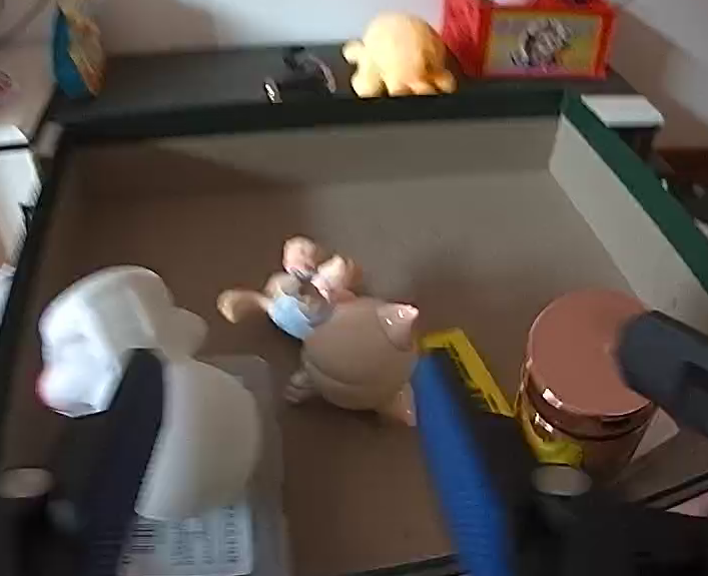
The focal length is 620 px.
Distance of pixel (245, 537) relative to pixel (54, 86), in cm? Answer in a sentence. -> The direct distance between pixel (54, 86) and pixel (245, 537) works out to 106.4cm.
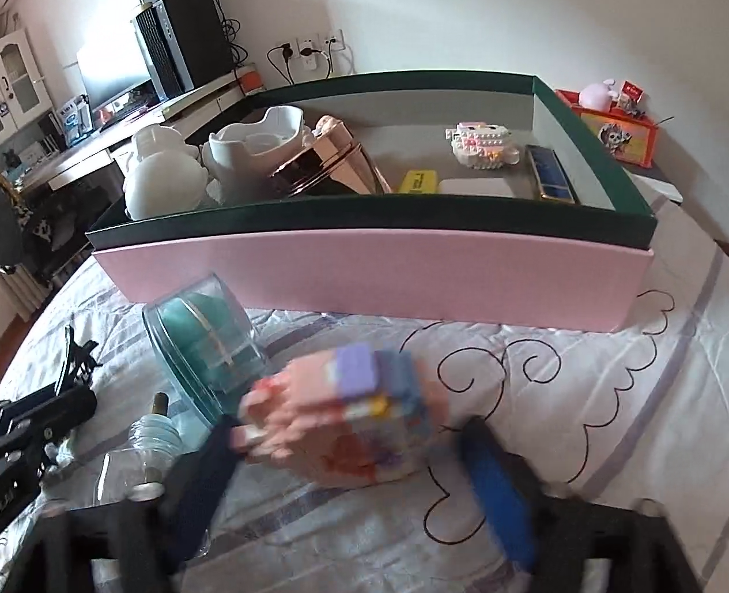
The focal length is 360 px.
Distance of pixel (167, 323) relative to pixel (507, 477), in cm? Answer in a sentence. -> The direct distance between pixel (507, 477) and pixel (167, 323) works out to 11.0cm.
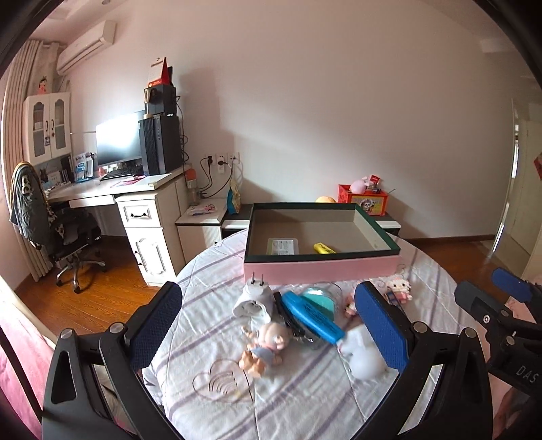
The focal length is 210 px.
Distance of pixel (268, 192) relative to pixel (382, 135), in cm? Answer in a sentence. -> The direct distance between pixel (382, 135) and pixel (268, 192) works out to 97.3cm.
